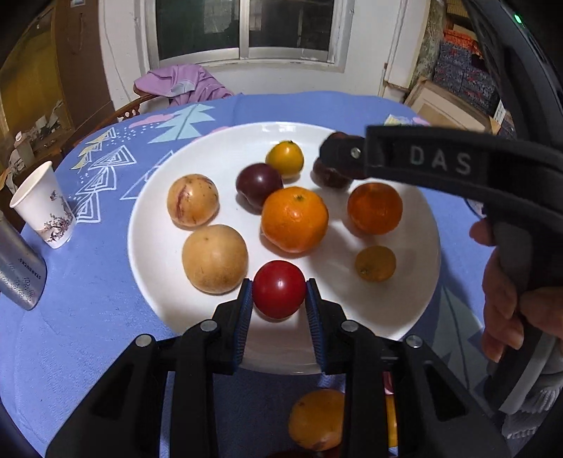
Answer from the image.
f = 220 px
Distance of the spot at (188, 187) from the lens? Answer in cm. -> 15.3 centimeters
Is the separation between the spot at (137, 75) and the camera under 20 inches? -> nope
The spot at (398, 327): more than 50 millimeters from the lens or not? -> yep
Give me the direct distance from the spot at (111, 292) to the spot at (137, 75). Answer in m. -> 1.292 meters
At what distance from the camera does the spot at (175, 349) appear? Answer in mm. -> 68 millimeters
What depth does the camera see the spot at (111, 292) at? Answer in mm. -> 138 millimeters
